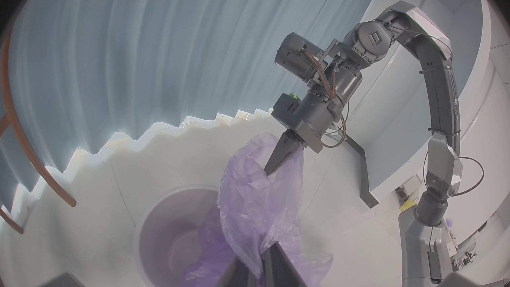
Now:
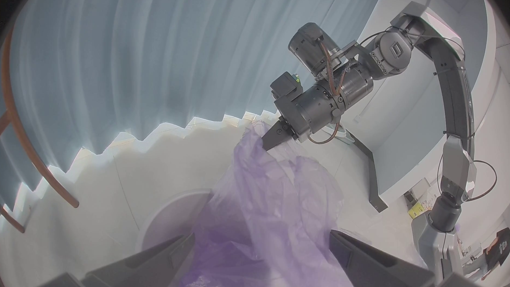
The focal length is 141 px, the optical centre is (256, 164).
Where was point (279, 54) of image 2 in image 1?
[271, 54]
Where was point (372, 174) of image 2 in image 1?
[363, 171]
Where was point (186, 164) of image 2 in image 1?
[180, 162]
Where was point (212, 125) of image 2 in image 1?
[205, 124]
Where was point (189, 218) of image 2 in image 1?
[183, 213]
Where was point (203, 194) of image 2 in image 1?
[197, 189]
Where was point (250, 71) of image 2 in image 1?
[242, 70]
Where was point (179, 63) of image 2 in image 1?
[172, 63]
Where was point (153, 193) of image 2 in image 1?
[148, 190]
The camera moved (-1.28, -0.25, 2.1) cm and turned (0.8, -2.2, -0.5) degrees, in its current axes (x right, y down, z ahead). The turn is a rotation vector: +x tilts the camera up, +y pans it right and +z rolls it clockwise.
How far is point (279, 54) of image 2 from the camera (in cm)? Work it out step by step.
Same point in image 1: (271, 54)
Lens distortion: too large to triangulate
Depth by eye ~ 76.8 cm
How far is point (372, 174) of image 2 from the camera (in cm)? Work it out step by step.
Same point in image 1: (363, 171)
Lens distortion: too large to triangulate
Depth by eye ~ 123.4 cm
